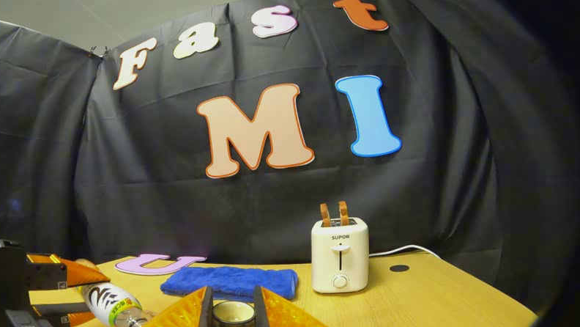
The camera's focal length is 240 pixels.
What depth does the camera see the cream toaster @ x=340, y=256 at in cm? Leave out the unit. -> 43.4
how far away is pixel x=201, y=115 from the camera in this shot
Report lengths in cm. Leave out the unit. -> 82.8
I'd like to know which is nearer the camera: pixel x=381, y=222 or the folded blue towel @ x=230, y=281. -> folded blue towel @ x=230, y=281
